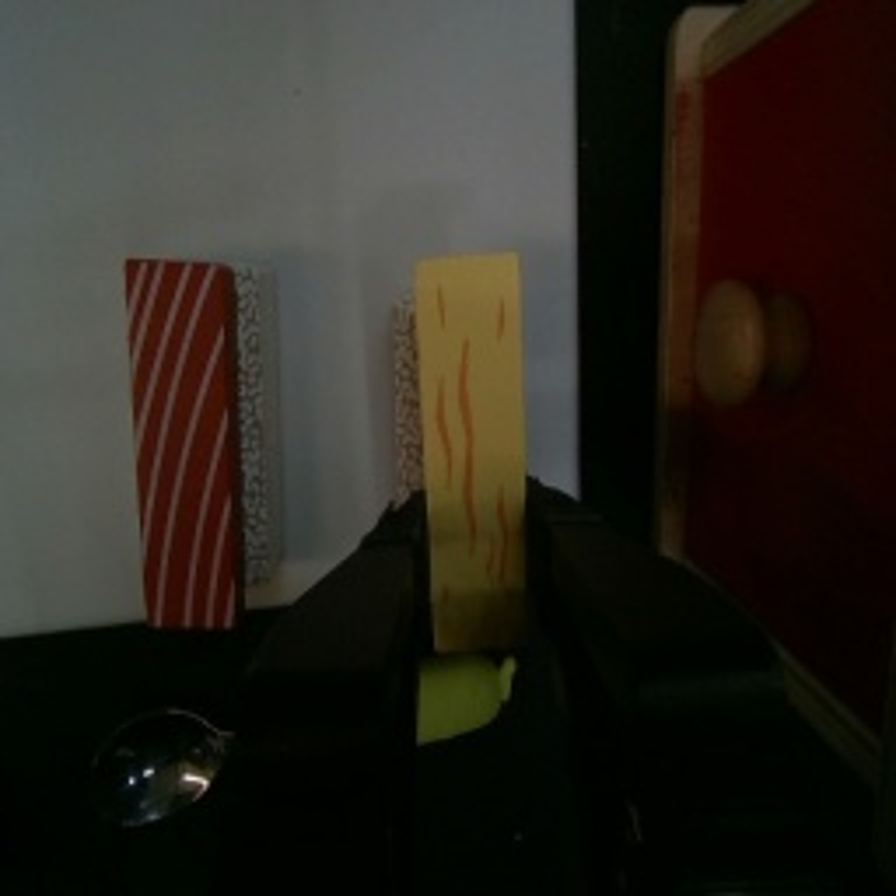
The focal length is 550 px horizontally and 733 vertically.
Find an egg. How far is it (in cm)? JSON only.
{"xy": [467, 386], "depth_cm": 13.4}
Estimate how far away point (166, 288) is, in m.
0.142
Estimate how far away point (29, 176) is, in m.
0.166
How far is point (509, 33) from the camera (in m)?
0.174
